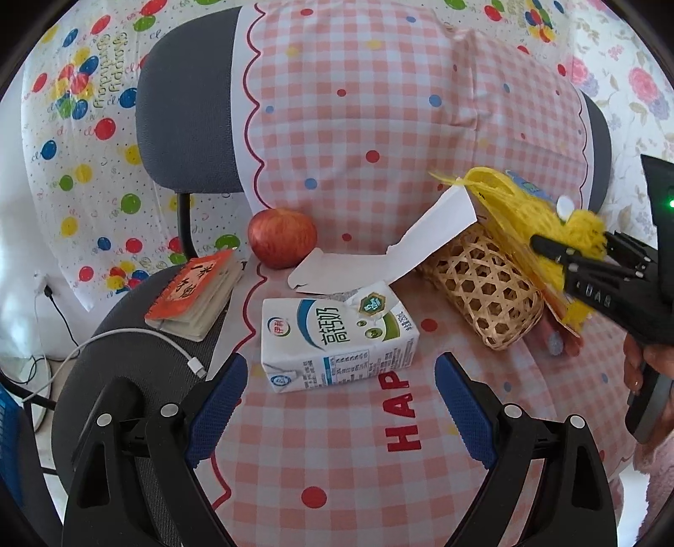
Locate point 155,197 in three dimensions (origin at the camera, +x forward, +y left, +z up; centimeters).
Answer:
(37.6, 34.7, 16.8)

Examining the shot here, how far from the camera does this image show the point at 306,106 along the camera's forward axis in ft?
0.747

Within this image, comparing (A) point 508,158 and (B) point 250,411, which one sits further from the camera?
(A) point 508,158

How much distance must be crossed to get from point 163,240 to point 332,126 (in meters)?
0.412

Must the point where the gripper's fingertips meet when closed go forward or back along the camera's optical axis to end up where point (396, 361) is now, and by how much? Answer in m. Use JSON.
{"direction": "forward", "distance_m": 0.049}

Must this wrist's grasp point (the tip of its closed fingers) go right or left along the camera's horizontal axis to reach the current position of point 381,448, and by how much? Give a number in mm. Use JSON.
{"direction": "right", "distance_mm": 27}

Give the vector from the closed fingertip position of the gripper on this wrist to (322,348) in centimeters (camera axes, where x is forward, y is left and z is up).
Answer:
(3.4, 1.1, -0.5)

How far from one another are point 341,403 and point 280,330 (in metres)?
0.067

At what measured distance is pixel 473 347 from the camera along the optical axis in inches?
7.81

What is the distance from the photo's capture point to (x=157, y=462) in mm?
42

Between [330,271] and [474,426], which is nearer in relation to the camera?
[474,426]

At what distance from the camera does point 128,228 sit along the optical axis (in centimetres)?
39.4

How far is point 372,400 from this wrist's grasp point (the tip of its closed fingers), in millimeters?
68

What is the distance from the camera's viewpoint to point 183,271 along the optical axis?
0.261 meters

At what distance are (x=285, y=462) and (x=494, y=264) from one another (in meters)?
0.224

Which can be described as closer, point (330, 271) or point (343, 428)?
point (343, 428)

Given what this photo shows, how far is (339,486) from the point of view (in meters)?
0.126

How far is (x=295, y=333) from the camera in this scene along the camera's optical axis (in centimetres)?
17.6

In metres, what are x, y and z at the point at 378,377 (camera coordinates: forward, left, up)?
(0.188, -0.029, -0.069)

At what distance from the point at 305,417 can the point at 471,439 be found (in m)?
0.123

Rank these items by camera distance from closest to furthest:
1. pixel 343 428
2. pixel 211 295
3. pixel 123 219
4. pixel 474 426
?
pixel 474 426 → pixel 343 428 → pixel 211 295 → pixel 123 219

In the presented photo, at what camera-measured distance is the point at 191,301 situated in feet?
0.674

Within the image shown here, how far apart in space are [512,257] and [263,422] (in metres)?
0.246

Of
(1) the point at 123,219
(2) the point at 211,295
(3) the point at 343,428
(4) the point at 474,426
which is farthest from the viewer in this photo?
(1) the point at 123,219

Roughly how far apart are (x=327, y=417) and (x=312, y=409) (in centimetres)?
1.3

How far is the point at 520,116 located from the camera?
23.1 centimetres

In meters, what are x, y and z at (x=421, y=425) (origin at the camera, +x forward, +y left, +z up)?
(0.155, -0.057, -0.096)
